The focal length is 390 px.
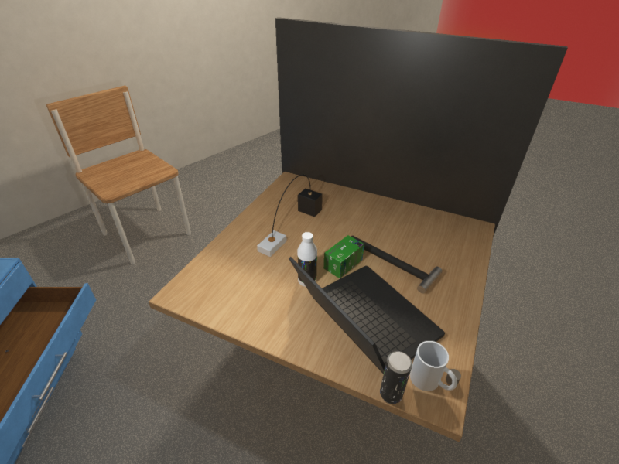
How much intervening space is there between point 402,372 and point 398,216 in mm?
746

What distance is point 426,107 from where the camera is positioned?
4.210ft

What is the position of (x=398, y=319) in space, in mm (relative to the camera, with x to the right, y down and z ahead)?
(242, 238, 1057)

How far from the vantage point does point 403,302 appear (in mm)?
1103

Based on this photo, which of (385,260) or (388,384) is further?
(385,260)

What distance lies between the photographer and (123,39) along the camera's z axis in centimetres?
244.5

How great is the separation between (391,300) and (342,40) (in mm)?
856

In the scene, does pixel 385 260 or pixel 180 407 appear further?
pixel 180 407

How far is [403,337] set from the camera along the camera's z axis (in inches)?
39.77

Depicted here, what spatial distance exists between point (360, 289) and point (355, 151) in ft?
1.962

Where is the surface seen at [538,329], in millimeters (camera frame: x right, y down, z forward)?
(1140, 488, 1926)

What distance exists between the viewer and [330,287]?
1.148 meters

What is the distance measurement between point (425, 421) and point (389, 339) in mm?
211

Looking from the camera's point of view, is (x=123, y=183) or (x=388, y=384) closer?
(x=388, y=384)

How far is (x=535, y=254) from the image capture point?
2.363 m

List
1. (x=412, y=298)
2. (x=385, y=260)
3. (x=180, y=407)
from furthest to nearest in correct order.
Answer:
(x=180, y=407)
(x=385, y=260)
(x=412, y=298)

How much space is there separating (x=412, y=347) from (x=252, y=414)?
0.901 metres

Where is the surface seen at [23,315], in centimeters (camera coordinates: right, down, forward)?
(-113.7, 33.1, 153.6)

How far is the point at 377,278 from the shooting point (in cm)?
117.6

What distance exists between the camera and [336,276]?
47.16 inches

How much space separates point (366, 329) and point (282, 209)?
2.040ft

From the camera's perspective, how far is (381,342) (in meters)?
0.996

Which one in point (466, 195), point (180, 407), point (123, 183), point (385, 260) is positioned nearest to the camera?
point (385, 260)
